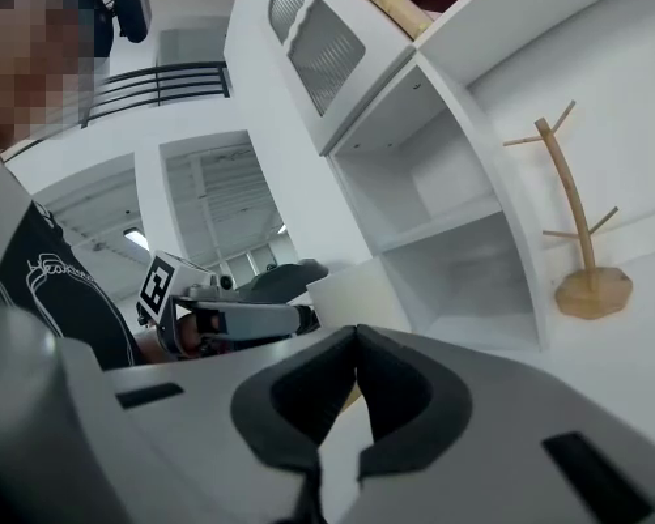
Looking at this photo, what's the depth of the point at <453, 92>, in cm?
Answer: approximately 17.0 cm
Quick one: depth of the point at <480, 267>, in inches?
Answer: approximately 17.7 in
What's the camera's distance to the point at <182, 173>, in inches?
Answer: approximately 69.8 in
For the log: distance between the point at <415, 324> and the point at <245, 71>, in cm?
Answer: approximately 203.9 cm
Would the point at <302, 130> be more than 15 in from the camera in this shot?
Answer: yes
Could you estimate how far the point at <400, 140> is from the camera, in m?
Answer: approximately 0.443 m
